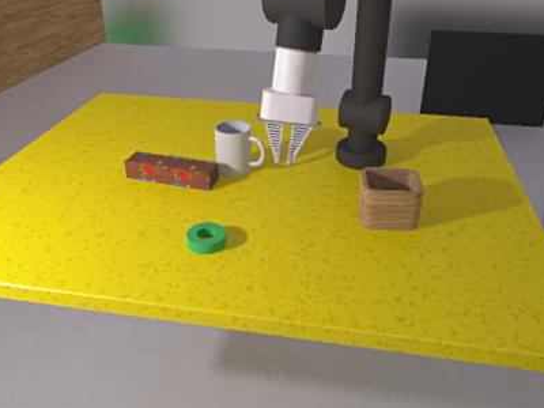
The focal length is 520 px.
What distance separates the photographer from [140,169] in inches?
40.54

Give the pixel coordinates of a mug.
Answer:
[235, 148]

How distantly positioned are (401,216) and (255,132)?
492 millimetres

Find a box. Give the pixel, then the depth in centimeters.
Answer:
(172, 170), 100.9 centimeters

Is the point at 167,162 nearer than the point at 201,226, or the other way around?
the point at 201,226

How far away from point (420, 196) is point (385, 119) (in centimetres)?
25.2

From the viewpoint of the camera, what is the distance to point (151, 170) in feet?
3.358

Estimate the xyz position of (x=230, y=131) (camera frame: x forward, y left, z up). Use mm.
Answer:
(1078, 86, 152)

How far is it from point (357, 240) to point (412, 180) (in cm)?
15.8

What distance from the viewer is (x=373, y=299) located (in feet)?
2.455

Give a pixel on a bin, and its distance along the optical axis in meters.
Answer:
[389,203], 0.871 meters

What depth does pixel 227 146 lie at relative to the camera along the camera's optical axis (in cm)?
102.1

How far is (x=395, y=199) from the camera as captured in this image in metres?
0.867

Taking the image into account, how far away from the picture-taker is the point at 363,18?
0.948 m

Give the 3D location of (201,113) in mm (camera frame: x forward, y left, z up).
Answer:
(1358, 184, 239)

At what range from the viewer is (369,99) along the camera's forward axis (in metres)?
1.026

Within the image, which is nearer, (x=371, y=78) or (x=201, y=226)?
(x=201, y=226)

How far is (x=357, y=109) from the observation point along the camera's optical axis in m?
1.038

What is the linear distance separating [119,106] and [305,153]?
22.26 inches
